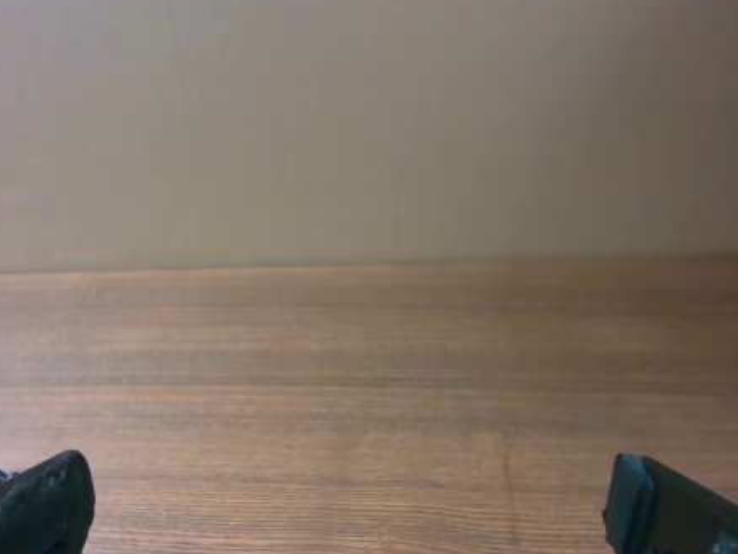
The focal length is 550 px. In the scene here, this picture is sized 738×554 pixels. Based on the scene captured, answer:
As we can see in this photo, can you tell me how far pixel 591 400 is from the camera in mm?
396

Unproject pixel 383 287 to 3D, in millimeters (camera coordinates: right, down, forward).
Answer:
(15, 12, 576)

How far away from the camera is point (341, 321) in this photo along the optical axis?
0.52 meters

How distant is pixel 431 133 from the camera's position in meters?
0.57

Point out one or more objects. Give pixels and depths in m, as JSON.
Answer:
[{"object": "plain beige wall", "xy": [364, 116], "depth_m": 0.565}]

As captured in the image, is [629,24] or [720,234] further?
[720,234]

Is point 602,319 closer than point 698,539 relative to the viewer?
No

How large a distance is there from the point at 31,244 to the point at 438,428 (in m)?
0.55

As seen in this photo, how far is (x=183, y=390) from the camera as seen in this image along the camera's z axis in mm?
428

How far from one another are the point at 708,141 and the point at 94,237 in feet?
2.25

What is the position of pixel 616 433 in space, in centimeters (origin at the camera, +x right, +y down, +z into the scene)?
(16.5, 10.5, 36.3)

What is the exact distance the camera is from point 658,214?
597 millimetres

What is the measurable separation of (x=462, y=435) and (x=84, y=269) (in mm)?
515

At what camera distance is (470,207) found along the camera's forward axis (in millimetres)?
604

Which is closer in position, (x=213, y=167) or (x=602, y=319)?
(x=602, y=319)

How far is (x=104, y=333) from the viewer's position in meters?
0.52

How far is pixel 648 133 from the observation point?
55.9 cm

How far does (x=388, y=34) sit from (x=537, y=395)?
0.36 m
